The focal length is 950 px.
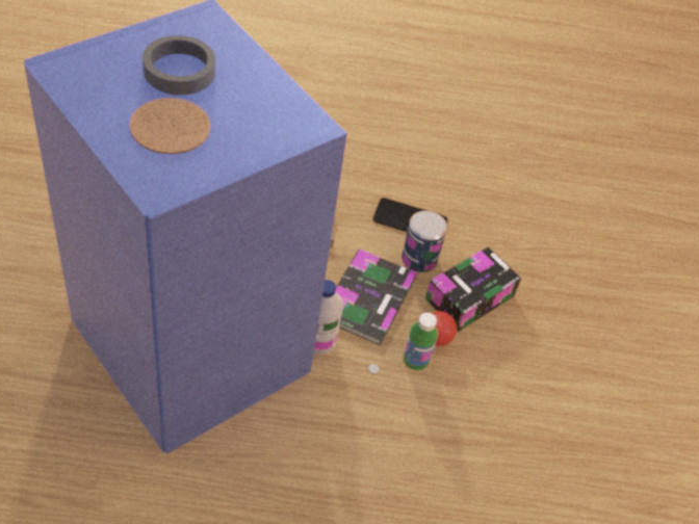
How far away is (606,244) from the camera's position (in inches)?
79.45

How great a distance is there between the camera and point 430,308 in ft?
6.09

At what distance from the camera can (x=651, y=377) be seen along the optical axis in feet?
5.94

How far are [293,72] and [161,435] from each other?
3.358 feet

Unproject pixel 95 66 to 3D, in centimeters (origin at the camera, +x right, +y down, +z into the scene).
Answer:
(-34.5, -26.6, 130.5)

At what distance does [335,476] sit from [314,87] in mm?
989

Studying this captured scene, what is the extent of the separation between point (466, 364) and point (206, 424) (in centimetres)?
49.6

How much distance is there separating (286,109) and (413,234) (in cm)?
60.1

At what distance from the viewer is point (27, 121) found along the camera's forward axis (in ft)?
6.73

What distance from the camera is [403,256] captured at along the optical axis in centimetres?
191.1

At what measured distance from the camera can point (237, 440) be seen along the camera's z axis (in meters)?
1.63

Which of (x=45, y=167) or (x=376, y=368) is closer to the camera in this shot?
(x=45, y=167)

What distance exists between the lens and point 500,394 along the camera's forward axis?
5.736 feet

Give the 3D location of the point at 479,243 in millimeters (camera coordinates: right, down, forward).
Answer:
(269, -38, 1978)

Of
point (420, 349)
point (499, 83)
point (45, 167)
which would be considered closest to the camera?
point (45, 167)

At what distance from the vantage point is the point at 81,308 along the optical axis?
1.64 metres

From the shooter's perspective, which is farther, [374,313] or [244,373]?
[374,313]
